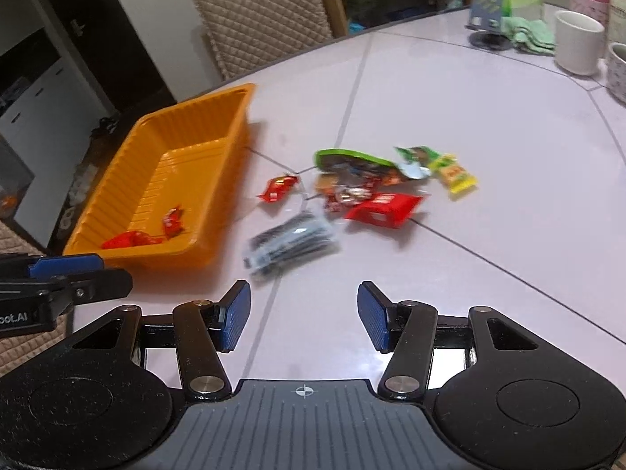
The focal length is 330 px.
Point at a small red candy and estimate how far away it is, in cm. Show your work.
Pixel: (278, 186)
Opposite edges: (264, 201), (289, 175)
Span in pixels = sqrt((289 - 264)^2 + (201 - 175)^2) = 36 px
True span ≈ 3.9 cm
Distance = focal length * true span / span in pixels = 330 * 3.9 / 36 = 35.8 cm
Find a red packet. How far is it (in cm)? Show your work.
Pixel: (387, 210)
Opposite edges: (383, 226), (386, 193)
Span in pixels = sqrt((386 - 383)^2 + (226 - 193)^2) = 33 px
True span ≈ 3.0 cm
Distance = focal length * true span / span in pixels = 330 * 3.0 / 33 = 30.0 cm
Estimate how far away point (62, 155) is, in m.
2.036
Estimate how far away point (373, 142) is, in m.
0.384
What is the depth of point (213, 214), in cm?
32.7
